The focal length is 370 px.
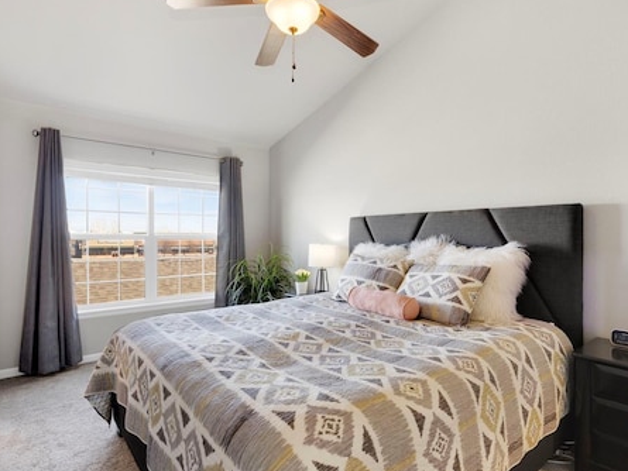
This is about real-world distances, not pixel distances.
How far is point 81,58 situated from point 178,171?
1.42 m

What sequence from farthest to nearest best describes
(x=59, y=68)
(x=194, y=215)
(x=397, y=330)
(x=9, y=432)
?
(x=194, y=215) → (x=59, y=68) → (x=9, y=432) → (x=397, y=330)

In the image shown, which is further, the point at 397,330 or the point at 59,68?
the point at 59,68

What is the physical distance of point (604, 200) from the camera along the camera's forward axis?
2.14 m

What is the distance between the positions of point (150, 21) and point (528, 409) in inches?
134

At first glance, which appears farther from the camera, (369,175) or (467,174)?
(369,175)

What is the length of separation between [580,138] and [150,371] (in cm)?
276

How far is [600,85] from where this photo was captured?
7.09ft

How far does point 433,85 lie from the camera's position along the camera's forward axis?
10.0 ft

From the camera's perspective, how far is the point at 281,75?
359 cm

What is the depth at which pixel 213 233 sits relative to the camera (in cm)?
457

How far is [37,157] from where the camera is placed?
11.2ft

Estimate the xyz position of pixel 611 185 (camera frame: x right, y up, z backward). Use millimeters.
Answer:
(1767, 297, -2110)

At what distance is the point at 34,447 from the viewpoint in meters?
2.22

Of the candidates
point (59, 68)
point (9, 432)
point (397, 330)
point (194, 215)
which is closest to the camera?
point (397, 330)

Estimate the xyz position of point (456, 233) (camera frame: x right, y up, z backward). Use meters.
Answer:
(1.10, 0.02, -2.77)

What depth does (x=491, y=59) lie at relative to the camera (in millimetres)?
2694

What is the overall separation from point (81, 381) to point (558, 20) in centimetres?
454

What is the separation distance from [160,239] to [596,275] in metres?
4.02

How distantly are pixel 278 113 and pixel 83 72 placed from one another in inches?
72.9

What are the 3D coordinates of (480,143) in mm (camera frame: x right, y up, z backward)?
(1266, 701, -2738)

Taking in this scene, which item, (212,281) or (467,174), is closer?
(467,174)

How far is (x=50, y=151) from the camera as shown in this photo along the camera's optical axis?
3369 mm
